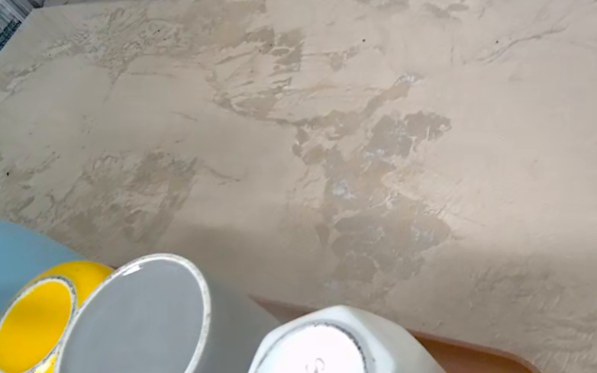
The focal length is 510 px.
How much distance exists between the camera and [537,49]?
36.1 cm

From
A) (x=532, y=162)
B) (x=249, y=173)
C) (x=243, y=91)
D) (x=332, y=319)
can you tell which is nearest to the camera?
(x=332, y=319)

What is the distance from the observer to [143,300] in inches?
9.25

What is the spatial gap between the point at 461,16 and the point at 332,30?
0.120 m

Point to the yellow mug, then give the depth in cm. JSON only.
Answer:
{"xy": [32, 335], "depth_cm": 27.6}

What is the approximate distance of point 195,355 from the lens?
202mm

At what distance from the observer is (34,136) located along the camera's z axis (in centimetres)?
61.2

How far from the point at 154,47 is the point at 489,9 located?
0.360 meters

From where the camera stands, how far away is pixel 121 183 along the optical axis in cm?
49.9

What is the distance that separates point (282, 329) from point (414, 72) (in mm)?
268

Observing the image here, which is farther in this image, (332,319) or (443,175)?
(443,175)

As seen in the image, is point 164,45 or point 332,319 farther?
point 164,45

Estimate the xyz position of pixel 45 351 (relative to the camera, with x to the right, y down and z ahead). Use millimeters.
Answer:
(-115, 74, 266)

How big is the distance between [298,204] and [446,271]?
0.128 m

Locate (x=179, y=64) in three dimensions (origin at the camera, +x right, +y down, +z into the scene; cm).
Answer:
(-11.0, -11.1, 56.4)

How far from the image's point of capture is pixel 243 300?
0.796 feet

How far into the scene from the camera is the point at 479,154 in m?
0.335

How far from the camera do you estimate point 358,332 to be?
0.177 meters
